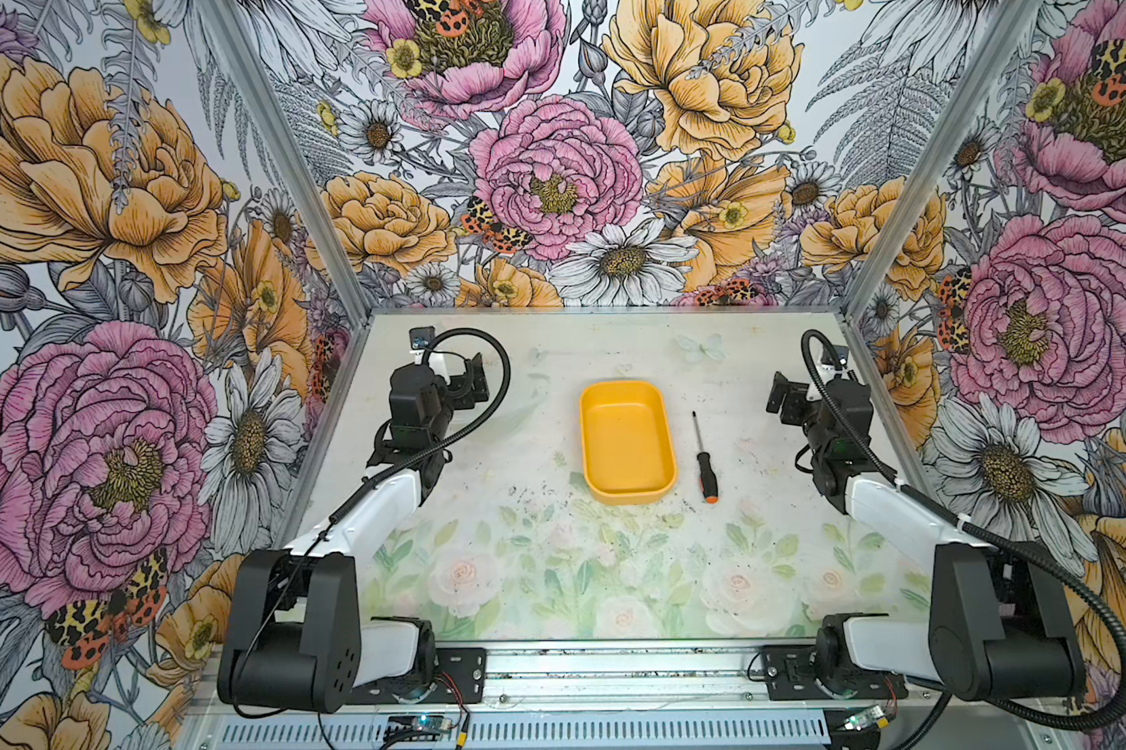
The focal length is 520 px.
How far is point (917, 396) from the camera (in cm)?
105.4
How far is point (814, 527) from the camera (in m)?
0.906
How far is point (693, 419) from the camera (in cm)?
104.6
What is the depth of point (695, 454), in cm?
98.8
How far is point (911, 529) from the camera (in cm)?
53.5
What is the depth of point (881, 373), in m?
1.180
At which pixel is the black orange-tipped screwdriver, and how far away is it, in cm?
(710, 488), 92.4 cm
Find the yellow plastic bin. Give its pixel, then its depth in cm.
(629, 456), 97.8 cm
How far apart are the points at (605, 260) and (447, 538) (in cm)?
66.4
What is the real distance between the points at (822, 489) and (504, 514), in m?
0.524
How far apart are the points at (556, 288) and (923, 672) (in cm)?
95.6
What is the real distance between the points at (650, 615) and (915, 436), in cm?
67.0
